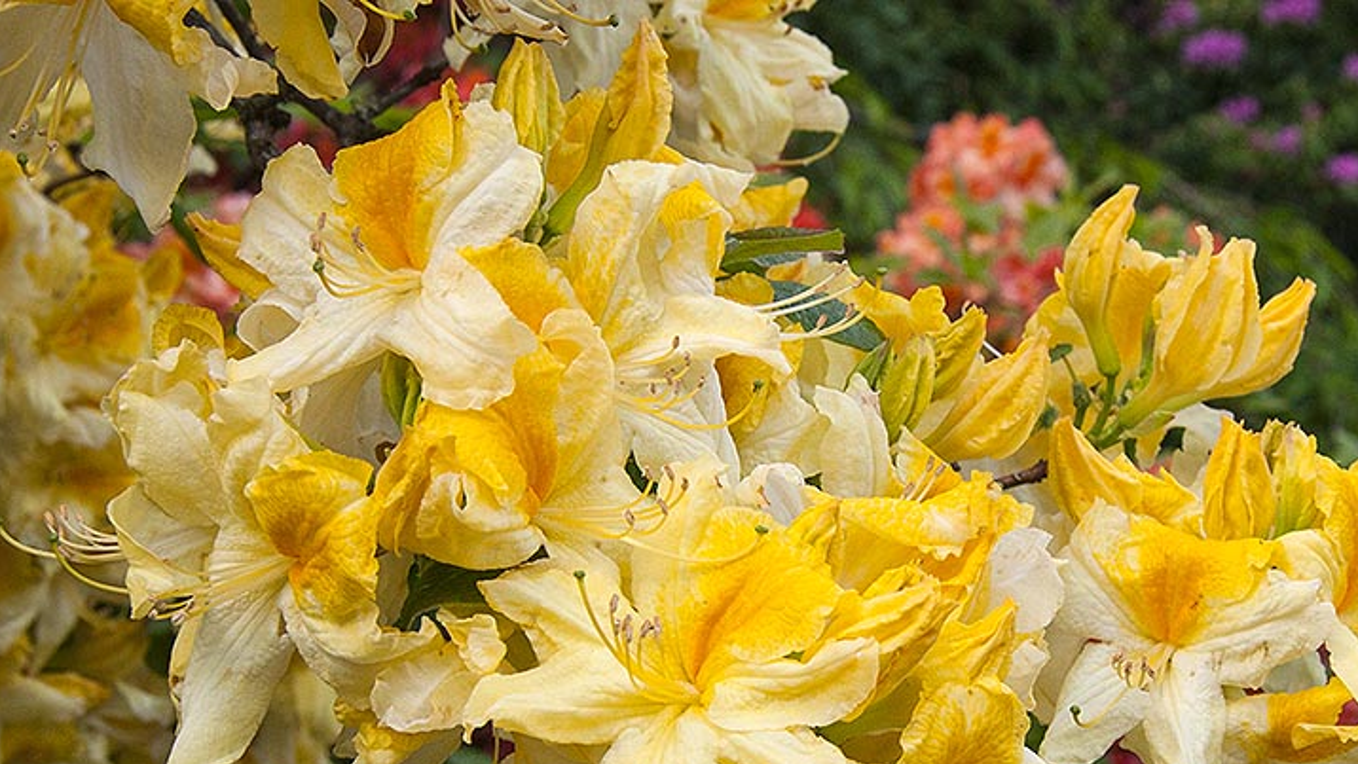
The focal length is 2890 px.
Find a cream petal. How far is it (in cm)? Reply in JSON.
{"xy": [222, 689], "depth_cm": 49.9}
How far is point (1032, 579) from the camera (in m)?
0.502
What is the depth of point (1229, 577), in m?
0.516
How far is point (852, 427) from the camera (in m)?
0.515
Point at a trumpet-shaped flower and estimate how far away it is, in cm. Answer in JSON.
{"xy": [234, 550], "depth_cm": 49.4}
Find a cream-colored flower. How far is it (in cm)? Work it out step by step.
Pixel: (685, 675)
Endpoints: (473, 725), (837, 600)
Span in the image = sqrt((837 - 473)^2 + (725 - 600)^2) = 385 px
True span ≈ 6.2 cm
Distance from the camera = focal length * true span / span in the image = 2890 * 6.2 / 385 = 46.5 cm
